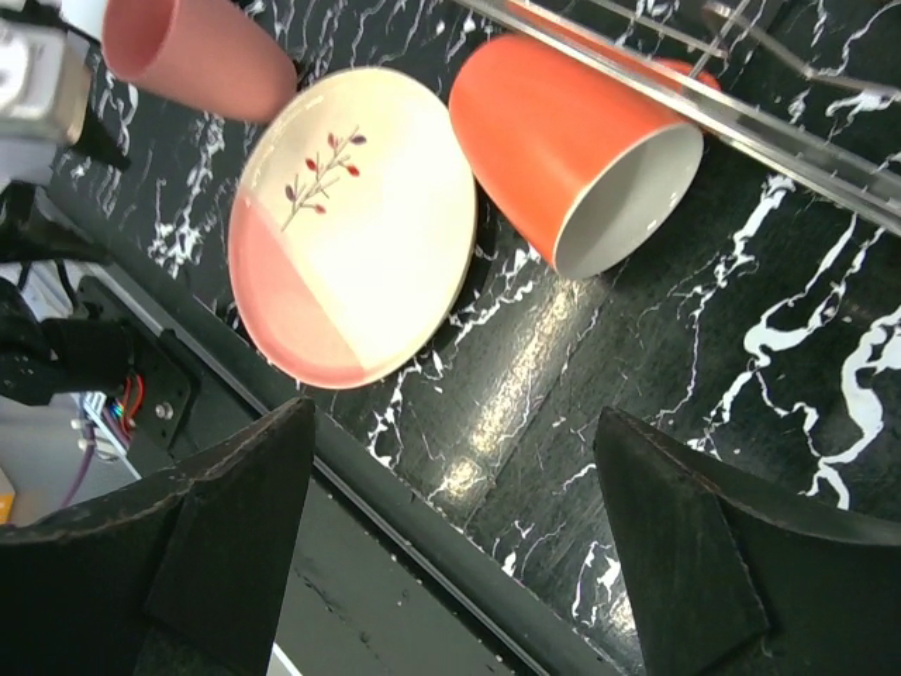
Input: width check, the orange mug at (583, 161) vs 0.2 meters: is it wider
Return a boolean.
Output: False
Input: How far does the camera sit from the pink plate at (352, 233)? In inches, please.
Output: Around 14.4 inches
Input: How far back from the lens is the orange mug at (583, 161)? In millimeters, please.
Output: Around 216 millimeters
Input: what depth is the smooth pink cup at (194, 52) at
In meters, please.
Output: Around 0.326 meters
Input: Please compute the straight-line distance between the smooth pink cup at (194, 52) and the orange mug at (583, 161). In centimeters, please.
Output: Around 25.5 centimeters
